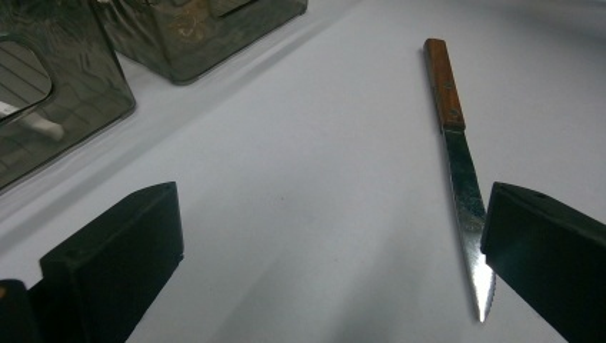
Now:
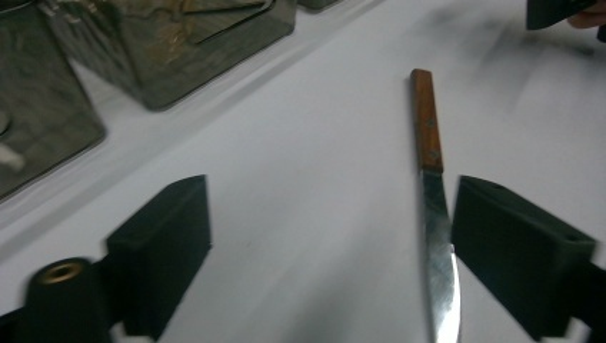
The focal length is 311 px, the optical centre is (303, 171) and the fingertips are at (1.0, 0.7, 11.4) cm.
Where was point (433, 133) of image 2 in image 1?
[452, 94]
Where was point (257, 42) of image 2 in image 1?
[273, 20]
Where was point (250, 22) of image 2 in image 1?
out of view
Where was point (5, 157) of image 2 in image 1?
[44, 126]
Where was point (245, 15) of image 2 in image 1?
out of view
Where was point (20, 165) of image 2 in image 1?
[60, 133]
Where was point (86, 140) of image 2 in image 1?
[118, 112]
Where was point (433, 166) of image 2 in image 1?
[455, 124]
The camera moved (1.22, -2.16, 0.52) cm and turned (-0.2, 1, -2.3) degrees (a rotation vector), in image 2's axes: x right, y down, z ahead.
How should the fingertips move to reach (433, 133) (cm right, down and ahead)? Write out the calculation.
In image 1: (452, 94)
Lens distortion: small
With the camera's turn undone = (452, 94) rotated by (0.2, -1, 2.3) degrees = (448, 99)
Parallax in y = 99 - 133 = -34 px
Pixels from centre = 99 - 171 = -72 px
Depth = (focal length * move down - pixels from centre * move ahead) / parallax = (311 * (-2.16) - (-72) * 0.52) / (-34) = (-671.76 - (-37.44)) / (-34) = -634.32 / (-34) = 18.7 cm
Right of the camera = (x - centre x) * depth / focal length = (433 - 303) * 18.7 / 311 = 7.8 cm
Down from the camera = (y - centre y) * depth / focal length = (133 - 171) * 18.7 / 311 = -2.3 cm
From the fingertips = (right, down, depth) - fingertips = (7.8, -2.3, 18.7) - (1.0, 0.7, 11.4) = (6.8, -3.0, 7.3) cm
Between the fingers? no
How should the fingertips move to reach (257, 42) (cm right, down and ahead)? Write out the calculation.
In image 1: (273, 20)
Lens distortion: small
With the camera's turn undone = (273, 20) rotated by (0.2, -1, 2.3) degrees = (274, 17)
Parallax in y = 17 - 42 = -25 px
Pixels from centre = 17 - 171 = -154 px
Depth = (focal length * move down - pixels from centre * move ahead) / parallax = (311 * (-2.16) - (-154) * 0.52) / (-25) = (-671.76 - (-80.08)) / (-25) = -591.68 / (-25) = 23.7 cm
Right of the camera = (x - centre x) * depth / focal length = (257 - 303) * 23.7 / 311 = -3.5 cm
Down from the camera = (y - centre y) * depth / focal length = (42 - 171) * 23.7 / 311 = -9.8 cm
From the fingertips = (right, down, depth) - fingertips = (-3.5, -9.8, 23.7) - (1.0, 0.7, 11.4) = (-4.5, -10.5, 12.3) cm
Between the fingers? no
